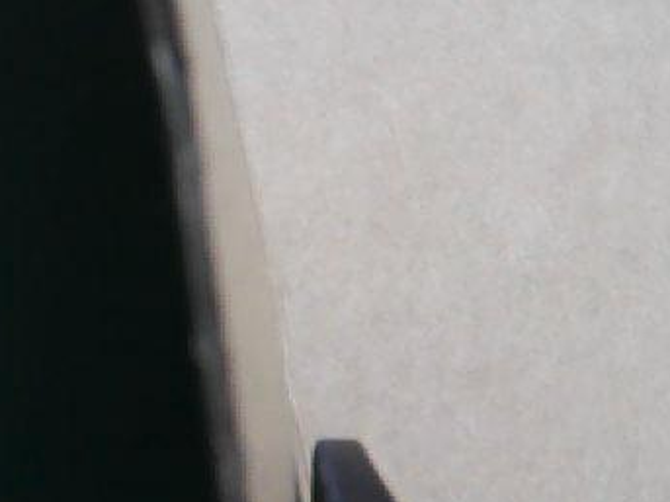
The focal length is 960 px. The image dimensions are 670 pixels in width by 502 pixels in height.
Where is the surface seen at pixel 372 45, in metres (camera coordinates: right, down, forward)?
(0.008, -0.042, 0.199)

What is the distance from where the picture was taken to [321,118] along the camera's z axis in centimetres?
19.0

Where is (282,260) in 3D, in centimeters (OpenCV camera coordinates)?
(-1.0, 0.2, 18.4)

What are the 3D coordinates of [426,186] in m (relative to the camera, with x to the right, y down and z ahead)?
(0.020, -0.014, 0.207)

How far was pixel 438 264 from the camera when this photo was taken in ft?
0.682

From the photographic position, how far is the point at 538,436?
222 millimetres

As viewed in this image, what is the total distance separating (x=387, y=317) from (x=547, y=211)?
5.5 centimetres

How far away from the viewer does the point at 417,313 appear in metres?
0.203

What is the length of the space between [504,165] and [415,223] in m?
0.031

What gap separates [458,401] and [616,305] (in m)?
0.057

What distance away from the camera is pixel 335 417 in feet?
0.621

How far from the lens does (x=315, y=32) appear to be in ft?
0.624

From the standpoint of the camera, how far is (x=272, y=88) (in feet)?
0.602

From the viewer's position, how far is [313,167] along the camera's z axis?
7.40 inches

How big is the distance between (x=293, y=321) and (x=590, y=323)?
0.086 meters

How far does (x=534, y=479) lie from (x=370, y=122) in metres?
0.090

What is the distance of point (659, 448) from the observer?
248mm

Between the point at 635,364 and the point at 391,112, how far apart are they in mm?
95
